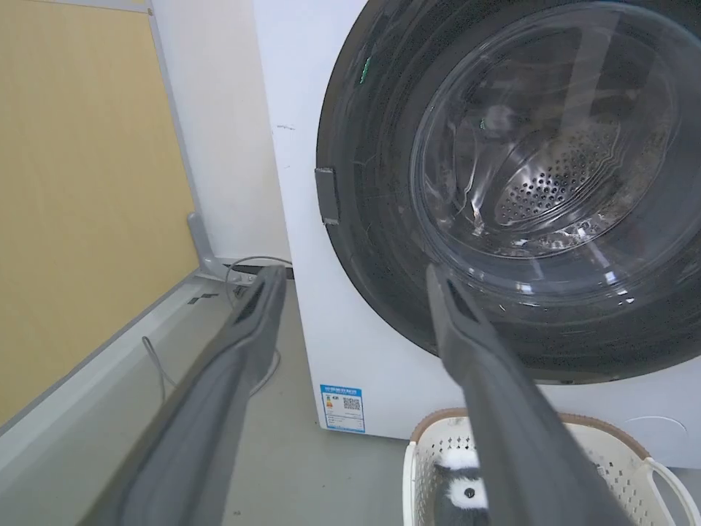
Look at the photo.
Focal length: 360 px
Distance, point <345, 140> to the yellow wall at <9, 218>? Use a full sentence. The Euclidean distance from point <345, 140> to the yellow wall at <9, 218> measures 0.654 m.
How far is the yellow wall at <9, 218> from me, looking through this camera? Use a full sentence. The picture puts the yellow wall at <9, 218> at a depth of 0.623 m.
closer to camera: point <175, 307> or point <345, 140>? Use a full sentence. Between point <175, 307> and point <345, 140>, the one that comes first in depth is point <345, 140>.
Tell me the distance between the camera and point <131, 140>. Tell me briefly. In camera coordinates, point <131, 140> has a depth of 0.839 m.
